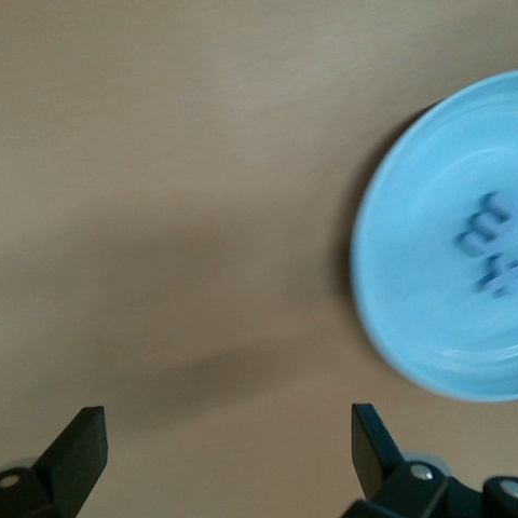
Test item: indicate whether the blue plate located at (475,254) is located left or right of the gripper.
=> right
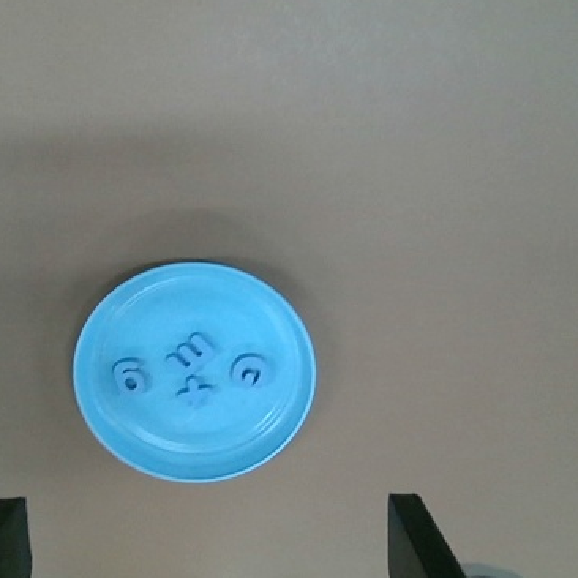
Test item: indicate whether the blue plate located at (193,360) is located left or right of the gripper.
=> left
